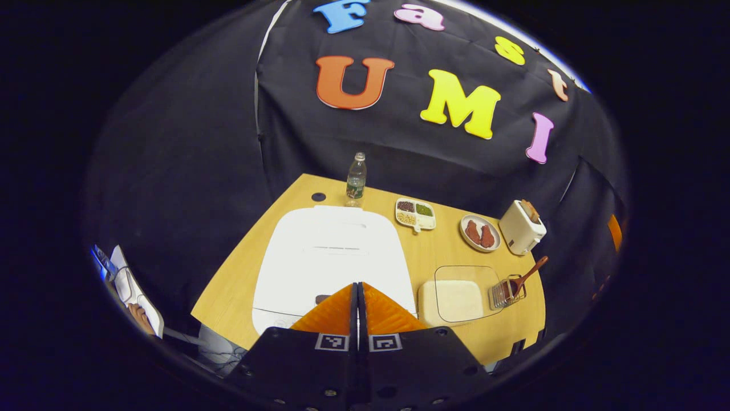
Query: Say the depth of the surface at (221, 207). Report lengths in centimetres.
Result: It's roughly 69.1 centimetres from the lens.
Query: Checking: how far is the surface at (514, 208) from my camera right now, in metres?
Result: Approximately 0.545 metres.
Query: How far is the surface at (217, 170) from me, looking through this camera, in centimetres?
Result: Roughly 59.4 centimetres from the viewpoint.
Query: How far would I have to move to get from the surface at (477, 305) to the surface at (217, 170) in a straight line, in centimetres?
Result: Looks like 107.5 centimetres.
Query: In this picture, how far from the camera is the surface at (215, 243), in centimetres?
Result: The depth is 71.0 centimetres.
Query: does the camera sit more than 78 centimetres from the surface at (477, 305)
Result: Nope.
